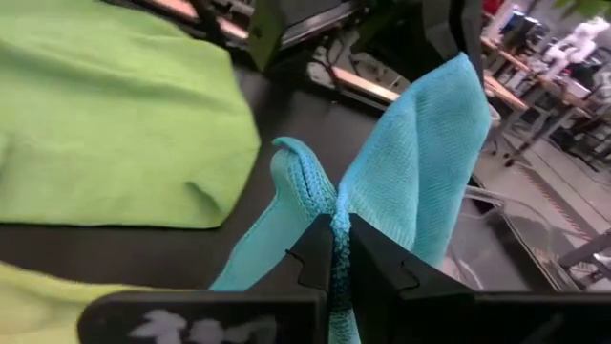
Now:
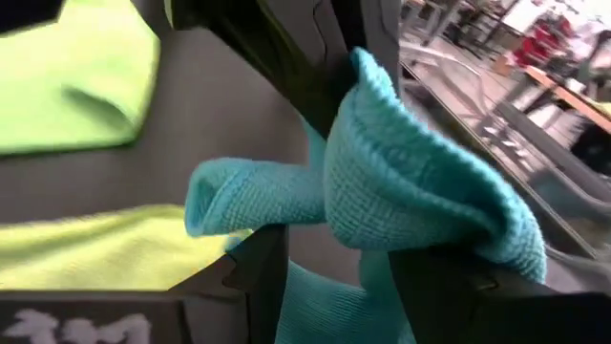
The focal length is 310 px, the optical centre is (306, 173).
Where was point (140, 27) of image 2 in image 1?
[248, 131]
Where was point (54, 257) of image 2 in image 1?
hidden
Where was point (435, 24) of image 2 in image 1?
[540, 126]
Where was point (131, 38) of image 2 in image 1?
[239, 141]
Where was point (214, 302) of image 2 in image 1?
on the gripper
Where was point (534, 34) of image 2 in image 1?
out of view
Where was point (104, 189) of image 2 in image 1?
[187, 266]
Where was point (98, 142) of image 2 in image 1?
[191, 225]
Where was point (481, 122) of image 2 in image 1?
[589, 245]
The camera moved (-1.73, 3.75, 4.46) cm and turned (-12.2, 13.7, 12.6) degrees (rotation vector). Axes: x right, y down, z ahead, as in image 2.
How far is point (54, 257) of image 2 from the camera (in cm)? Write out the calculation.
Match in image 1: hidden, so can't triangulate
Estimated depth ≈ 13.5 cm
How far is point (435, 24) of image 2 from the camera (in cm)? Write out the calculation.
Match in image 1: (540, 126)
Lens distortion: small
With the camera's turn undone = (540, 126) rotated by (12.2, -13.7, -12.6) degrees = (430, 26)
Parallax in x = 430 - 435 = -5 px, too small to triangulate
Estimated depth ≈ 372.5 cm
